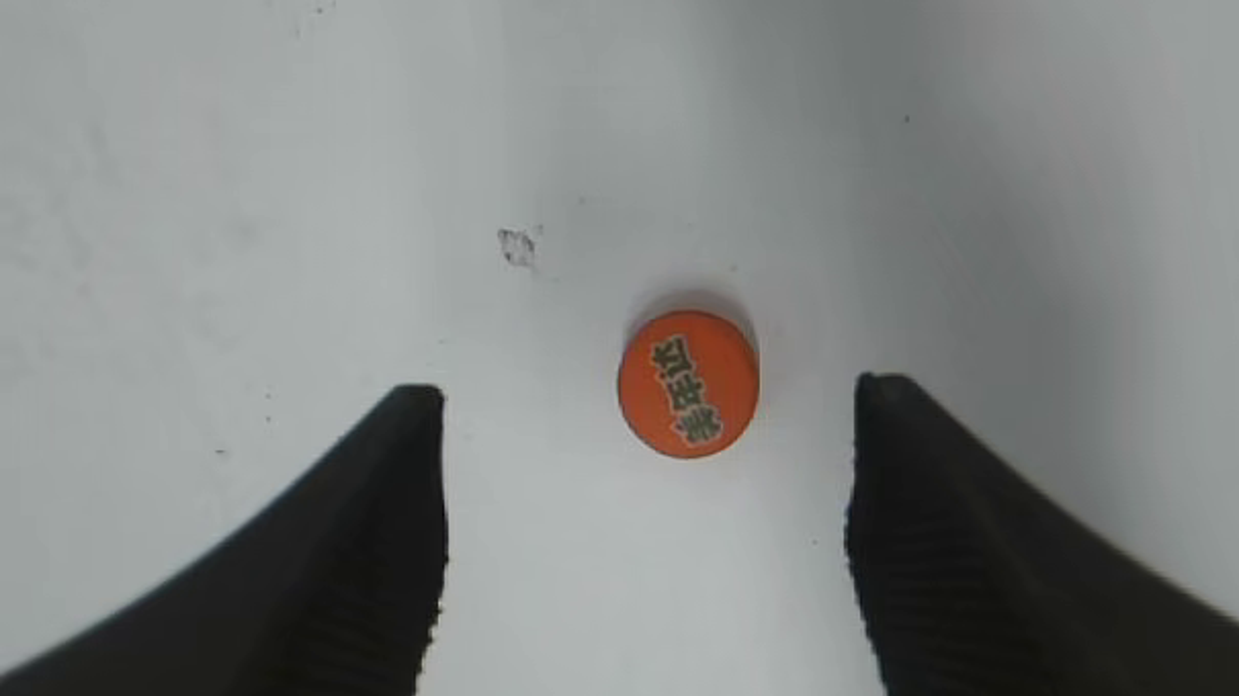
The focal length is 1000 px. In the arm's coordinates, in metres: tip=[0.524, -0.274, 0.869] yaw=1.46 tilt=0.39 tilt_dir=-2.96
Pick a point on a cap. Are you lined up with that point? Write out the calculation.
Cap: pixel (689, 383)
Going straight down, the gripper lands at: (687, 361)
Error right in the image ≈ 0.001 m
Error up in the image ≈ -0.005 m
Image right, in the arm's axes = (cos(yaw), sin(yaw)) = (cos(1.46), sin(1.46)) = (0.111, 0.994)
Image up, in the arm's axes = (-sin(yaw), cos(yaw)) = (-0.994, 0.111)
Move = error right × image right + error up × image up = 0.001 × (0.111, 0.994) + (-0.005) × (-0.994, 0.111) = (0.005, 0.000) m
New position = tip + move = (0.524, -0.274) + (0.005, 0.000) = (0.529, -0.274) m
Length of the move = √(0.005² + 0.000²) = 0.005 m
Lined up (within 0.02 m)? 0.005 < 0.02, so yes
